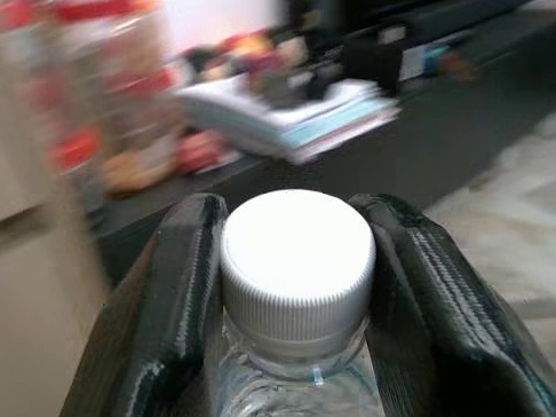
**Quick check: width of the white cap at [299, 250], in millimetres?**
Around 24 millimetres across.

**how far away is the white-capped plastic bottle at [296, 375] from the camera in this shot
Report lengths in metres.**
It's 0.081 metres away.

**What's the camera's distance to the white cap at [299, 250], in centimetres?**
7.8 centimetres.

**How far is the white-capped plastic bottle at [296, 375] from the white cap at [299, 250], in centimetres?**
Just about 2.2 centimetres.

